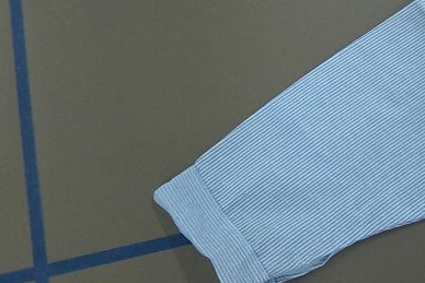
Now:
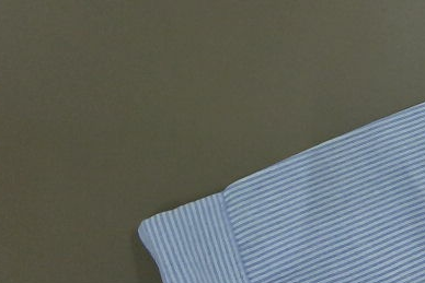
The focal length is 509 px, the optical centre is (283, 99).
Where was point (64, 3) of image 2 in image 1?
[75, 86]
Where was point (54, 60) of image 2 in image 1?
[79, 120]
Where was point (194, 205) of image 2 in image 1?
[180, 176]
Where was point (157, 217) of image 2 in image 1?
[161, 187]
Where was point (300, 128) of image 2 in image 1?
[228, 117]
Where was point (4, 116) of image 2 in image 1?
[62, 158]
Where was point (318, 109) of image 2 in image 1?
[235, 103]
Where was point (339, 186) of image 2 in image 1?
[258, 143]
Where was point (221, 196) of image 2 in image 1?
[194, 166]
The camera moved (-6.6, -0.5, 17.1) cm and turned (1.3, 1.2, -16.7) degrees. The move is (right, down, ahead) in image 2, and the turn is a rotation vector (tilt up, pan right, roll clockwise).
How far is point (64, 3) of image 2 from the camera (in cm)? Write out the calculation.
In image 1: (75, 86)
Lens distortion: small
Without the rotation = (75, 86) rotated by (-1.3, -1.2, 16.7) degrees = (74, 36)
Parallax in y = 36 - 3 = 33 px
Pixels from centre = 36 - 99 = -63 px
Depth = (focal length * move down - pixels from centre * move ahead) / parallax = (509 * (-0.5) - (-63) * 17.1) / 33 = (-254.5 - (-1077.3)) / 33 = 822.8 / 33 = 24.9 cm
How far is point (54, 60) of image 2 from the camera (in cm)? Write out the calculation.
In image 1: (79, 120)
Lens distortion: small
Without the rotation = (79, 120) rotated by (-1.3, -1.2, 16.7) degrees = (68, 70)
Parallax in x = 68 - 54 = 14 px
Pixels from centre = 68 - 283 = -215 px
Depth = (focal length * move right - pixels from centre * move ahead) / parallax = (509 * (-6.6) - (-215) * 17.1) / 14 = (-3359.4 - (-3676.5)) / 14 = 317.1 / 14 = 22.7 cm
